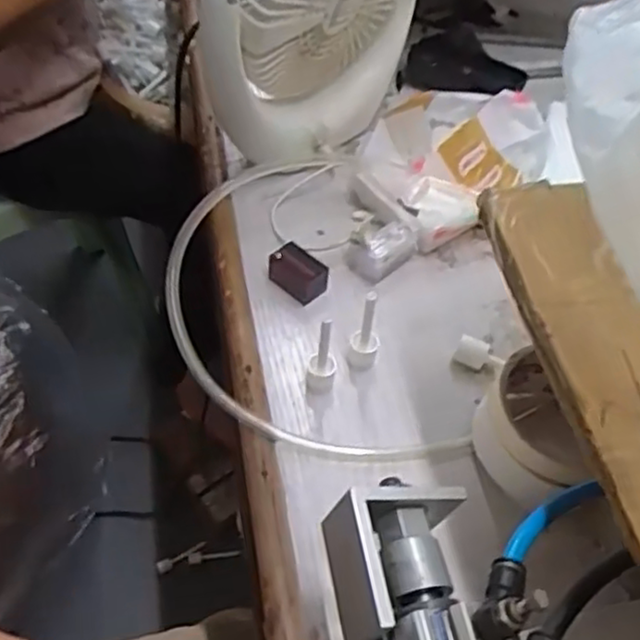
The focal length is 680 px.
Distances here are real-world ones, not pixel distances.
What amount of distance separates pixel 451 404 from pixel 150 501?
81.6 centimetres

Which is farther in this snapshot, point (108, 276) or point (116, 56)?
point (108, 276)

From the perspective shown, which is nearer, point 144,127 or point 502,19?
point 502,19

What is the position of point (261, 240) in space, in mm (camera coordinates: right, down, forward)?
(-45, -61, 526)

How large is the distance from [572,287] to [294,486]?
19.3cm

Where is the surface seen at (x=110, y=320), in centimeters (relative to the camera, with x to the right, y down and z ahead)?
(-44.3, 0.2, 143.8)

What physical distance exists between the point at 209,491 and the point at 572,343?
0.899 m

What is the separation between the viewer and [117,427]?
121.2 centimetres

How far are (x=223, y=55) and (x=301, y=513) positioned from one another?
1.050ft

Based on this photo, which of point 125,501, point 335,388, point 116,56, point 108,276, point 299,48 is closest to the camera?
point 335,388

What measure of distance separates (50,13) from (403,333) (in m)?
0.639

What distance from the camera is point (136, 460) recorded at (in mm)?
1173

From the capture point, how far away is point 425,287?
1.667ft

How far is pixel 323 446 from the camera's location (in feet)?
1.336

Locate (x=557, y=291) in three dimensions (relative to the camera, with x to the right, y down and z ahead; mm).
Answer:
(109, -13, 311)

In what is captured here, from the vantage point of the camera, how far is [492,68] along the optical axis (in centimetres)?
67.8

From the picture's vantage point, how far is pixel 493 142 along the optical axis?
0.539m

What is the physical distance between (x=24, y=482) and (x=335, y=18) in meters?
0.519

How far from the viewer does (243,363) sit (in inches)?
17.36

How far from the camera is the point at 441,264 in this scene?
1.718ft

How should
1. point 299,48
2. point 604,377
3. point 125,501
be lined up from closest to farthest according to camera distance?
point 604,377
point 299,48
point 125,501

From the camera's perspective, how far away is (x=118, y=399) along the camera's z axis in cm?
125.4

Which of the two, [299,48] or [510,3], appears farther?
[510,3]
